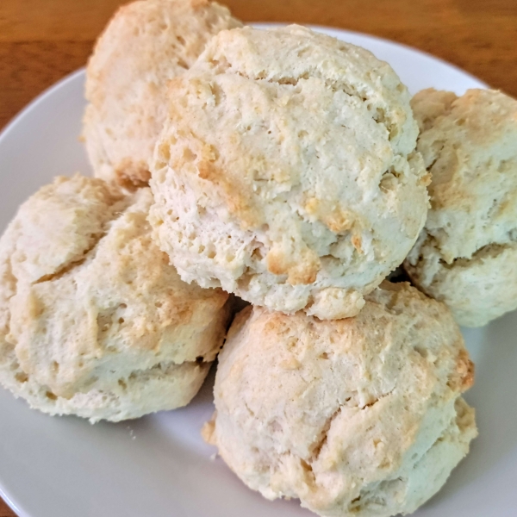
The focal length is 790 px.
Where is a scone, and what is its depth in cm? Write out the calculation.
Position in the image: (289, 171)
Edges: (251, 28), (328, 318)
Span in pixels = √((328 − 251)² + (318 − 28)²) = 300 px
Physical span ≈ 7.2 cm
Depth = focal length × physical span / span in pixels = 790 × 7.2 / 300 = 19.0 cm
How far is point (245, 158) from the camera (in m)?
0.183
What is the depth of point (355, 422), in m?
0.201
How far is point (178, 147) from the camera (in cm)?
19.0
